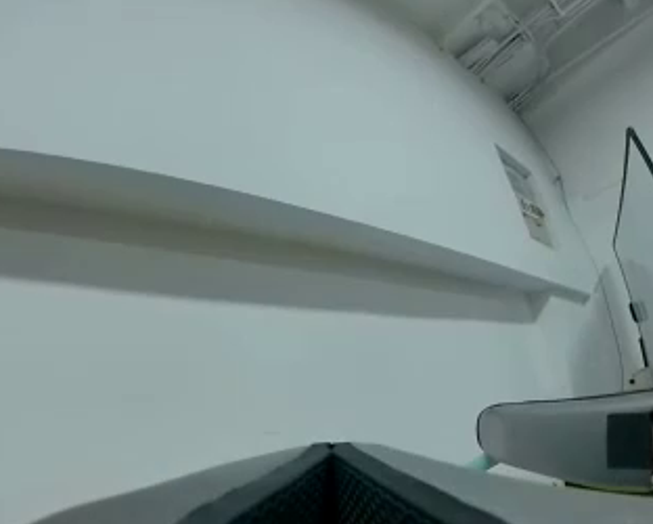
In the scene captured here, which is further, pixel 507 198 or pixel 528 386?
pixel 507 198

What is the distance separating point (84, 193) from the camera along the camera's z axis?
0.503 m

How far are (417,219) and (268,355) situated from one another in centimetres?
52.0

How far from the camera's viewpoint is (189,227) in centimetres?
65.9

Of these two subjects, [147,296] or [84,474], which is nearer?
[84,474]

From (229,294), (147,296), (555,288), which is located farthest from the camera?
(555,288)

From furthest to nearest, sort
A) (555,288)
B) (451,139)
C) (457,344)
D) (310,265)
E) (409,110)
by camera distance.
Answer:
(555,288)
(451,139)
(409,110)
(457,344)
(310,265)

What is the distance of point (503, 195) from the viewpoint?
129.3 cm

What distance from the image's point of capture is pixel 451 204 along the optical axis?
0.973 m

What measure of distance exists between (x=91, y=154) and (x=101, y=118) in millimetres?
86

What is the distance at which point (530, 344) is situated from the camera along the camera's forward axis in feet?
4.217

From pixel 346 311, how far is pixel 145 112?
2.075 feet

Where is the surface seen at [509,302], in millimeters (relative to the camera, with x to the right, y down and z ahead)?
(828, 173, 1304)

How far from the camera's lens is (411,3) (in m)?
1.620

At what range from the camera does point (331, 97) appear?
0.866m

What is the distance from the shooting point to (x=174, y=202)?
0.572 metres

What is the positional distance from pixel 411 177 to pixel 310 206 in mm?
407

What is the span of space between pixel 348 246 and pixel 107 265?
55.4cm

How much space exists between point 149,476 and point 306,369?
0.382 m

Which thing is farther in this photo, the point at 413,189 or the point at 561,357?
the point at 561,357

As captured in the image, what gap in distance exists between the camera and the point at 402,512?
0.205ft

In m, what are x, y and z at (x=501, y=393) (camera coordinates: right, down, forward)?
(0.655, 0.478, 1.028)

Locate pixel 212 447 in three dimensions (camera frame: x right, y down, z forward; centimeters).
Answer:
(-21.3, 34.1, 50.8)
